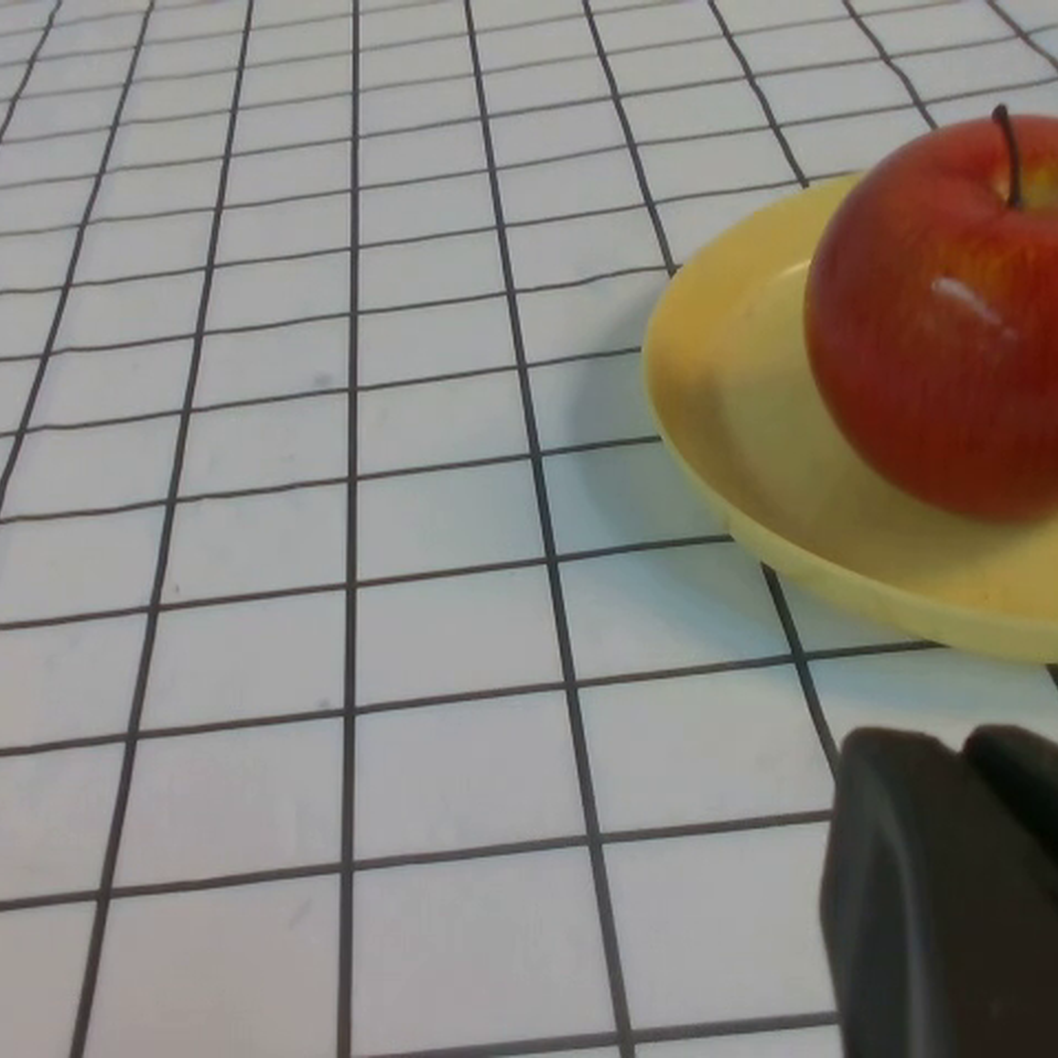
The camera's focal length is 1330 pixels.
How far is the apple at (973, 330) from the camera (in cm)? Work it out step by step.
Actual size ≈ 8.1 cm
Opposite edges: (973, 122), (973, 514)
Size in pixels = 514 - 122 = 392 px
Depth = focal length * actual size / size in pixels = 1330 * 8.1 / 392 = 27.5 cm
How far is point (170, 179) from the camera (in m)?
0.497
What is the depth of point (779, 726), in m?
0.274
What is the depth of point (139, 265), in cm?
45.4
